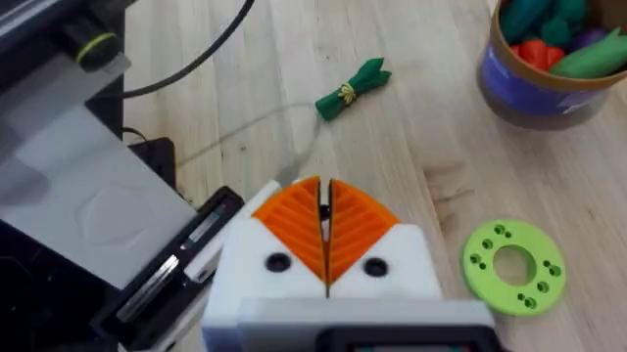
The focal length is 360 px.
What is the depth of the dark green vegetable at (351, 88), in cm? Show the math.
Actual span ≈ 9.3 cm
Edges: (317, 112), (381, 68)
Span in pixels = √((381 − 317)² + (112 − 68)²) = 78 px
Distance from the camera = focal length × actual span ÷ span in pixels = 360 × 9.3 ÷ 78 = 42.9 cm
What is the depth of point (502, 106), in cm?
41.1
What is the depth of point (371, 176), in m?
0.402
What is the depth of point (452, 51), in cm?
44.3
